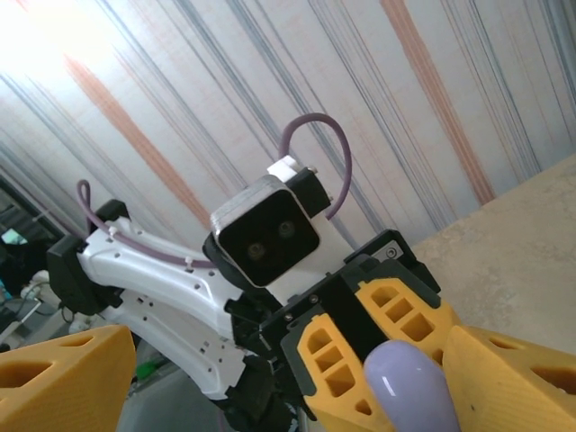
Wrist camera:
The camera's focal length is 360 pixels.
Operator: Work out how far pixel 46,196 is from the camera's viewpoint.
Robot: Somewhere near 739 mm.
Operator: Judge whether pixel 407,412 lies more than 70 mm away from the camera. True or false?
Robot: true
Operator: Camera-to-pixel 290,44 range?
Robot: Approximately 636 mm.
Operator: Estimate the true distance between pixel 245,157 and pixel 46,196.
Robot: It's about 429 mm.
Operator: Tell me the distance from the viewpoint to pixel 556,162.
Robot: It's 734 mm away.
